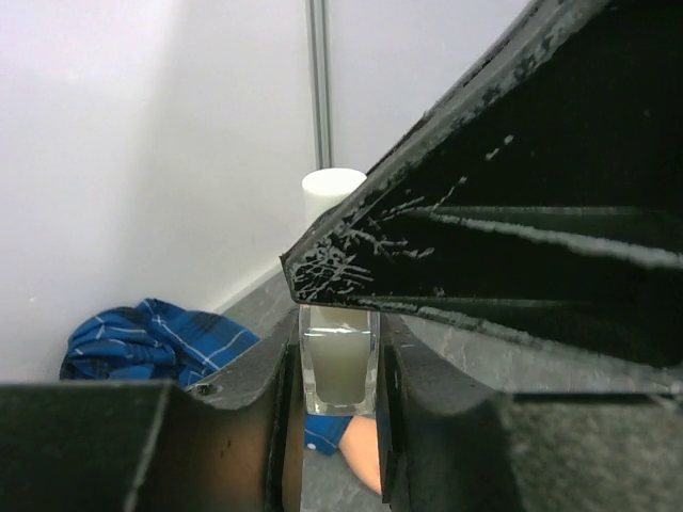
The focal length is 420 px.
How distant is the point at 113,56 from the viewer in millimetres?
526

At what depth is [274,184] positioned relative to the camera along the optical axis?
2.764ft

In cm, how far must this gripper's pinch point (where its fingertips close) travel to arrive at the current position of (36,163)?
53.0

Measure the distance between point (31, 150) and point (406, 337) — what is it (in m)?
0.566

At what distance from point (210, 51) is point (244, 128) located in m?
0.137

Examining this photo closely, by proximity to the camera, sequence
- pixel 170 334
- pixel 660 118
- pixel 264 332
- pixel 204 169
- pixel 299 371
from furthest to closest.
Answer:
pixel 264 332 > pixel 204 169 > pixel 170 334 > pixel 299 371 > pixel 660 118

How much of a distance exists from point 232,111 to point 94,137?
22.7 centimetres

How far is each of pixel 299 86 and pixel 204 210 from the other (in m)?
0.302

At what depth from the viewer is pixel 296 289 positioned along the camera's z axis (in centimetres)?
10.2

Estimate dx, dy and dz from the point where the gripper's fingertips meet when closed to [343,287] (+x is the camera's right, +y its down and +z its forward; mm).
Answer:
(1, -12, -54)

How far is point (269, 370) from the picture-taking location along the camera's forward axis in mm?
87

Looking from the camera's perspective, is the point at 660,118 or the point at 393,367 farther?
the point at 393,367

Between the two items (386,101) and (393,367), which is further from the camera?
(386,101)

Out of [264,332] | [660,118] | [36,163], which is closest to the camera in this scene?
[660,118]

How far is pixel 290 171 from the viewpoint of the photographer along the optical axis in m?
0.867

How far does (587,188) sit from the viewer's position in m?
0.065

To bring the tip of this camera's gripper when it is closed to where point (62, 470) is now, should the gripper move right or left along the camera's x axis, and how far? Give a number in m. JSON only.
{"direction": "left", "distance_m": 0.019}

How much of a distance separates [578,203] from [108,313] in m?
0.686

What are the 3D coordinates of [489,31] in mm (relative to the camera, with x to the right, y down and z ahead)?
(208, -333, 609)

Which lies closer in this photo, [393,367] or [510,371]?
[393,367]

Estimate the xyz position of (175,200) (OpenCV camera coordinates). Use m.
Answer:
(-0.278, -0.093, 0.673)

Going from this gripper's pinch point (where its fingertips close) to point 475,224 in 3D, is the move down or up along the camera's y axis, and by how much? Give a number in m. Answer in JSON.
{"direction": "up", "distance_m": 0.025}

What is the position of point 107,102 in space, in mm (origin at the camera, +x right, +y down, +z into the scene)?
(-313, -202, 539)

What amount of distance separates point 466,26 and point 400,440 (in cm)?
68.7

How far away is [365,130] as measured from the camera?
2.726 feet

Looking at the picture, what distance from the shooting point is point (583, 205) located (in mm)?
67

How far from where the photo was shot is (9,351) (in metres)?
0.549
